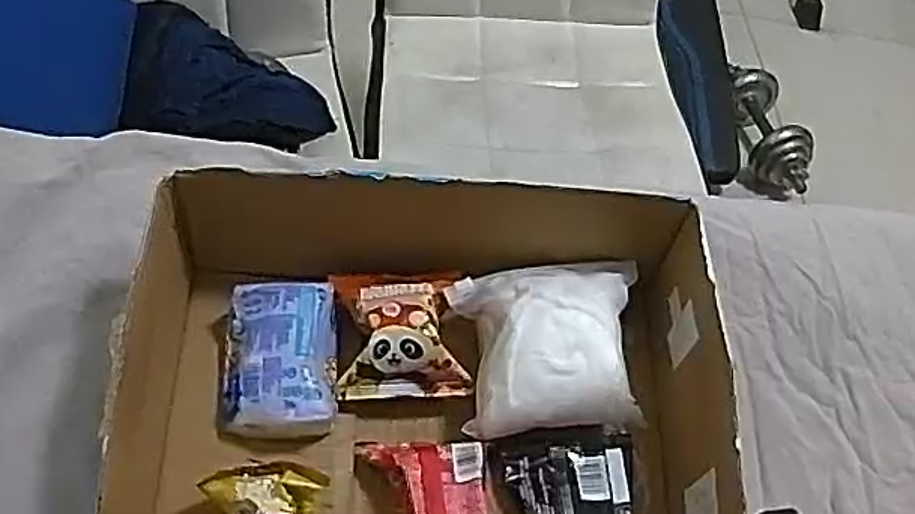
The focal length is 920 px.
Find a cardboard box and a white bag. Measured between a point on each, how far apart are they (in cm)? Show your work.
Cardboard box: at (709, 370), depth ≈ 49.7 cm
White bag: at (555, 355), depth ≈ 52.9 cm
Difference in the image plane ≈ 8.6 cm
Depth difference = 52.9 − 49.7 = 3.2 cm
Total distance = √(difference in the image plane² + depth difference²) = √(8.6² + 3.2²) = 9.2 cm
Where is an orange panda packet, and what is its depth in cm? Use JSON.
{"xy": [397, 337], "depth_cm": 55.1}
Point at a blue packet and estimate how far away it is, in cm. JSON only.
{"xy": [281, 355], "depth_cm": 54.7}
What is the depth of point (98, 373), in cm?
57.4
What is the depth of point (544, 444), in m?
0.541
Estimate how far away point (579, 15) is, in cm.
123.6
